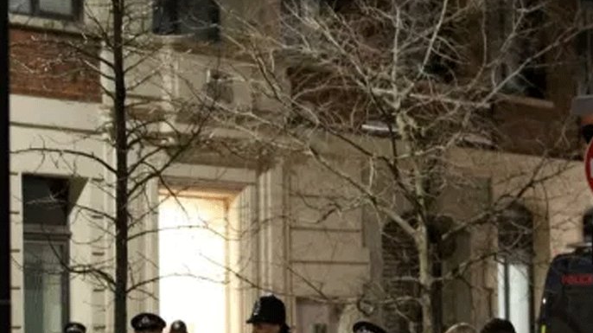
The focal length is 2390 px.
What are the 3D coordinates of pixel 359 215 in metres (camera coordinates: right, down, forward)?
(0.74, 0.59, 28.41)

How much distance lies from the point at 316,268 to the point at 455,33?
3.17m

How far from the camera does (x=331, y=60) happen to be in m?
23.9

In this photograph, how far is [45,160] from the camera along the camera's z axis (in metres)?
24.1

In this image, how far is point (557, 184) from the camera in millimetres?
32253

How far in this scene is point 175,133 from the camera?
23.8 meters

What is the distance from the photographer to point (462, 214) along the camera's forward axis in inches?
1153

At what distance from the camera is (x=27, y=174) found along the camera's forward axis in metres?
24.1

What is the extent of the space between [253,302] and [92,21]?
5035 mm

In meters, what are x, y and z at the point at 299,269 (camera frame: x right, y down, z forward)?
(0.03, 1.18, 27.37)

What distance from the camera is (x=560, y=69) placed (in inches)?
1296

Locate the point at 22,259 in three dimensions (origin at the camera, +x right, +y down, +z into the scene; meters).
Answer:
(-2.72, 0.93, 23.84)

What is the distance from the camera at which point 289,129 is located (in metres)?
24.1

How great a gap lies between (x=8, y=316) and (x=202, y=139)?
15.8 m

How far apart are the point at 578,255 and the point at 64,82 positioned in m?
5.59

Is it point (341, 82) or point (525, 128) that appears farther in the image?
point (525, 128)

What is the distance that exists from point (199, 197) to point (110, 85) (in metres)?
2.34

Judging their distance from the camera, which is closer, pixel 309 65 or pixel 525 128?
pixel 309 65

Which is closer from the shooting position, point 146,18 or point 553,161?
point 146,18

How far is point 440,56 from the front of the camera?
997 inches

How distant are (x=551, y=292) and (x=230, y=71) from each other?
4195 mm
